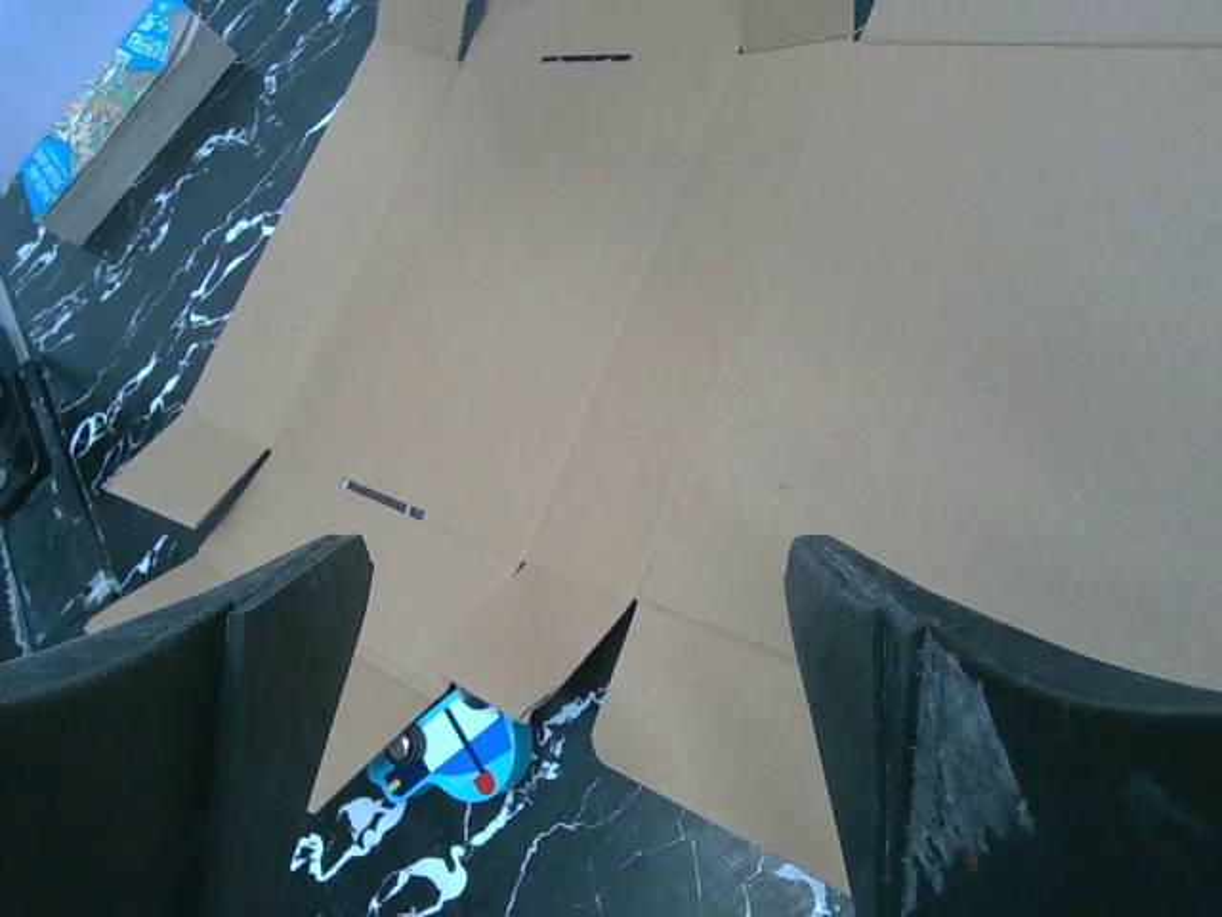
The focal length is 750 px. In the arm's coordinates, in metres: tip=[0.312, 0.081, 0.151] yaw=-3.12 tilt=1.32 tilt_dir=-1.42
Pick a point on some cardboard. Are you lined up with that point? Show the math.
Cardboard: pixel (659, 306)
Spot straight below the gripper: (751, 651)
Offset right in the image ~ -0.026 m
Offset up in the image ~ 0.149 m
Image right, in the arm's axes = (cos(yaw), sin(yaw)) = (cos(-3.12), sin(-3.12)) = (-1.000, -0.022)
Image up, in the arm's axes = (-sin(yaw), cos(yaw)) = (0.022, -1.000)
Move = offset right * image right + offset up * image up = -0.026 * (-1.000, -0.022) + 0.149 * (0.022, -1.000) = (0.029, -0.148) m
Target = tip + move = (0.312, 0.081) + (0.029, -0.148) = (0.341, -0.067) m
Length of the move = sqrt(0.029**2 + (-0.148)**2) = 0.151 m
Lined up (within 0.02 m)? 0.151 >= 0.02, so no
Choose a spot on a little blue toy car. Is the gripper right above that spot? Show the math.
Little blue toy car: pixel (468, 749)
Spot straight below the gripper: (751, 651)
Offset right in the image ~ -0.108 m
Offset up in the image ~ -0.030 m
Image right, in the arm's axes = (cos(yaw), sin(yaw)) = (cos(-3.12), sin(-3.12)) = (-1.000, -0.022)
Image up, in the arm's axes = (-sin(yaw), cos(yaw)) = (0.022, -1.000)
Move = offset right * image right + offset up * image up = -0.108 * (-1.000, -0.022) + (-0.030) * (0.022, -1.000) = (0.107, 0.032) m
Target = tip + move = (0.312, 0.081) + (0.107, 0.032) = (0.419, 0.113) m
Length of the move = sqrt(0.107**2 + 0.032**2) = 0.112 m
Lined up (within 0.02 m)? 0.112 >= 0.02, so no
